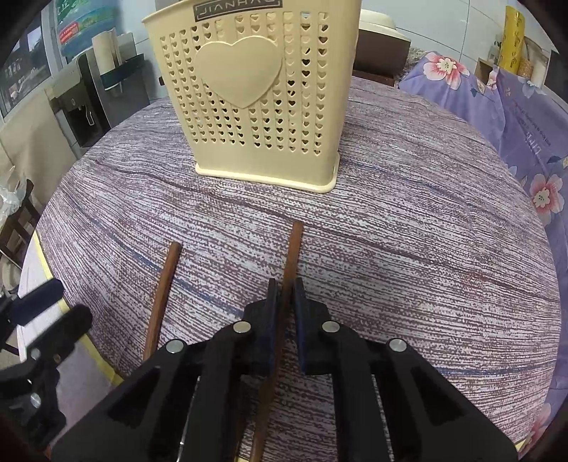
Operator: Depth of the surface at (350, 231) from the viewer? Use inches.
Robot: Around 6.0 inches
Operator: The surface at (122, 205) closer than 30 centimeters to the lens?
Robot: Yes
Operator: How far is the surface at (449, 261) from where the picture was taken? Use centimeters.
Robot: Around 13.2 centimeters
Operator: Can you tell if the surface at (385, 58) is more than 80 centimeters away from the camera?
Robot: No
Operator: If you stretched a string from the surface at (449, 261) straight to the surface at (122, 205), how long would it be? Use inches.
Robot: Around 11.7 inches
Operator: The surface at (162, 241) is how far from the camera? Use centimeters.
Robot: Around 15.2 centimeters
